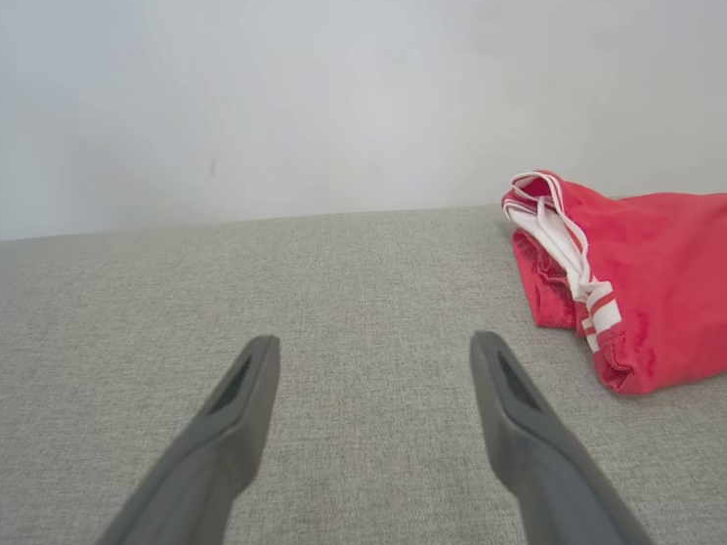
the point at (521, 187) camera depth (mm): 332
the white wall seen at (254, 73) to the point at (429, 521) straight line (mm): 484
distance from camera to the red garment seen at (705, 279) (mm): 228
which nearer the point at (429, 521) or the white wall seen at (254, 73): point at (429, 521)
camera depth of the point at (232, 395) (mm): 92
